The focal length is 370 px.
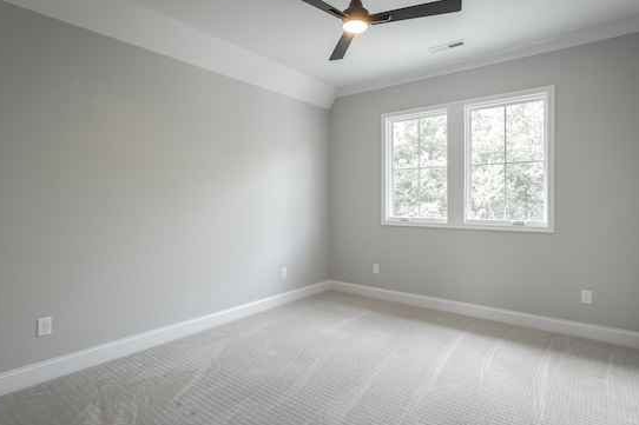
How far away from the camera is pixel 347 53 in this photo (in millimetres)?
3820

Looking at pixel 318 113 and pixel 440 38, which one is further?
pixel 318 113

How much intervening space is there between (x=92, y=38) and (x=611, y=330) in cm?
491

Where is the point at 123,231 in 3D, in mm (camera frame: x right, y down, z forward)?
(-1605, 154, 3076)

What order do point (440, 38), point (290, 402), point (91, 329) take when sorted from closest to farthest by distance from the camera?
point (290, 402)
point (91, 329)
point (440, 38)

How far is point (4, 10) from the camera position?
8.03 feet

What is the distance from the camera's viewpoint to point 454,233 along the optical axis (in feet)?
13.7

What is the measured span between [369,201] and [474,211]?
1314 millimetres

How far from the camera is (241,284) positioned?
4.05m

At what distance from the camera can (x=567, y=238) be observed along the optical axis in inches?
136

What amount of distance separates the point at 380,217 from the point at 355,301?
1.11 metres

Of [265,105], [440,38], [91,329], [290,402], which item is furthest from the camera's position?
[265,105]

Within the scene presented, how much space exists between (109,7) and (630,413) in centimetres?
439

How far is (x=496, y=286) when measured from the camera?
3.87 meters

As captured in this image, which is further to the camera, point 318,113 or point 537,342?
point 318,113

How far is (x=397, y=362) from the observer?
2914 millimetres

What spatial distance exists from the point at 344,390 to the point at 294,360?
59 centimetres

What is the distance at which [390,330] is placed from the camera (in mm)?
3618

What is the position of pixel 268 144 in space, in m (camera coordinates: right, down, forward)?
(-0.59, -0.80, 4.36)

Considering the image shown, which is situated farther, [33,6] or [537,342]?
[537,342]

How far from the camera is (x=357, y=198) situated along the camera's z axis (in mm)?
4979

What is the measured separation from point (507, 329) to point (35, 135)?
428 centimetres

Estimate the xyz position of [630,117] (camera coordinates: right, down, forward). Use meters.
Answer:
(2.64, -0.81, 3.13)
